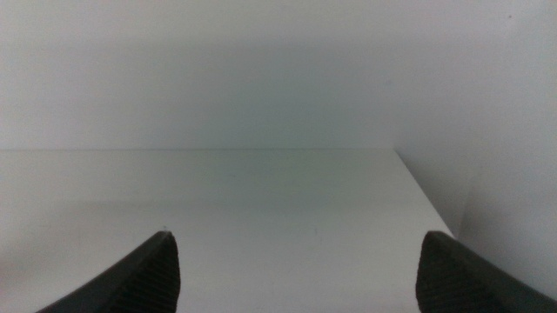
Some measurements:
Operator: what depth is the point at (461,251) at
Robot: about 10.1 cm
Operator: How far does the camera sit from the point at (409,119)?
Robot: about 64.2 cm
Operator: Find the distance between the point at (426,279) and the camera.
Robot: about 11.5 cm
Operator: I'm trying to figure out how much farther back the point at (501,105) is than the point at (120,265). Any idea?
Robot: about 51.3 cm
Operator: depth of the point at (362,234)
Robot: about 44.6 cm
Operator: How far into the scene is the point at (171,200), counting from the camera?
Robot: about 49.4 cm
